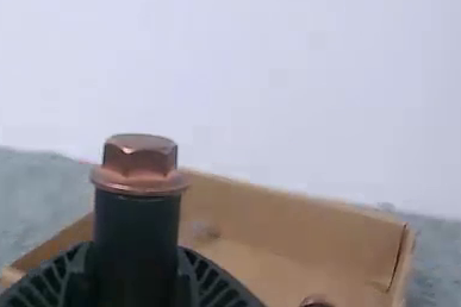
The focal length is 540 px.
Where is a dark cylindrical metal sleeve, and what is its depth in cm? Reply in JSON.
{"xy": [135, 227], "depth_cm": 11.0}
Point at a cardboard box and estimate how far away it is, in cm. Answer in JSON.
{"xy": [293, 246], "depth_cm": 32.8}
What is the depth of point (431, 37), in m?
0.377
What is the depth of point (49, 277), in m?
0.109
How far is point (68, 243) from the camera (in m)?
0.295
